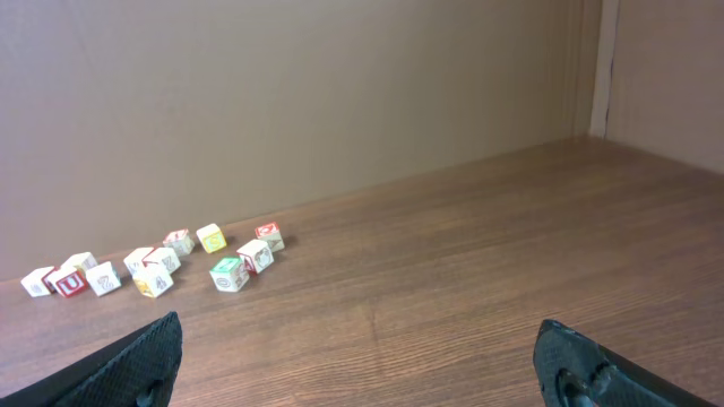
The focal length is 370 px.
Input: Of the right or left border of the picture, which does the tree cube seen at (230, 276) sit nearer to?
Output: left
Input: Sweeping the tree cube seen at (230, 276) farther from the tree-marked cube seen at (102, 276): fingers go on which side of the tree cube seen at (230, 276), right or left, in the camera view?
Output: left
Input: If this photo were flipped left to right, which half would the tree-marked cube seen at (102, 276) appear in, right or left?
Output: right
